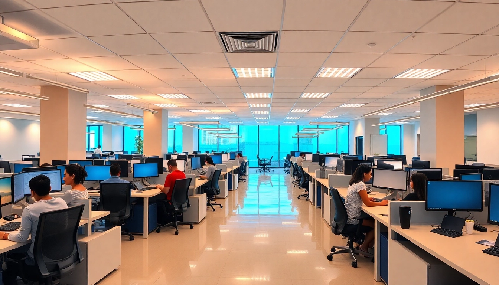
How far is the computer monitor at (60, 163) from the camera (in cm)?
702.3
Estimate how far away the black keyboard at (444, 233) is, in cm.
264.5
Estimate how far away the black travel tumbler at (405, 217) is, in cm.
279.7
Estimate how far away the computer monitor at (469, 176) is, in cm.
432.4
